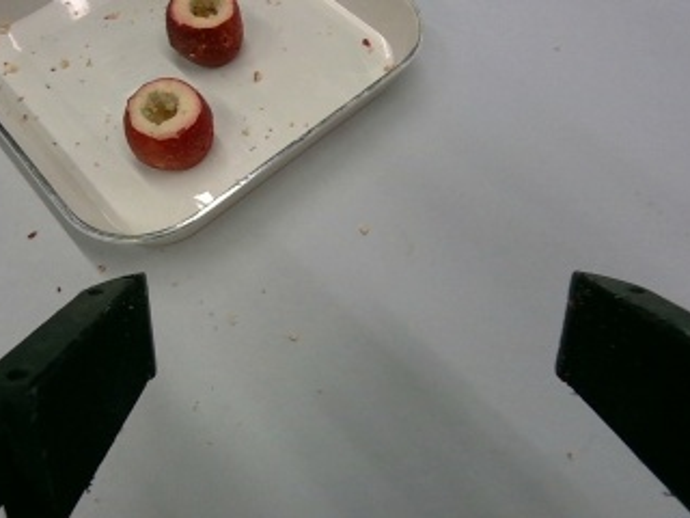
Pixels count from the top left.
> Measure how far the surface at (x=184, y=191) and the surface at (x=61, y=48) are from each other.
9.2 cm.
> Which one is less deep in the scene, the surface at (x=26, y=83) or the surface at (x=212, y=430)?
The surface at (x=212, y=430).
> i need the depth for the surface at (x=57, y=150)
16.7 cm.
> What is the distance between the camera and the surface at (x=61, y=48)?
18.7 cm.
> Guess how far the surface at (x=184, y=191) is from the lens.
16.3 cm.
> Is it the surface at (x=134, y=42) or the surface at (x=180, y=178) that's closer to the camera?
The surface at (x=180, y=178).
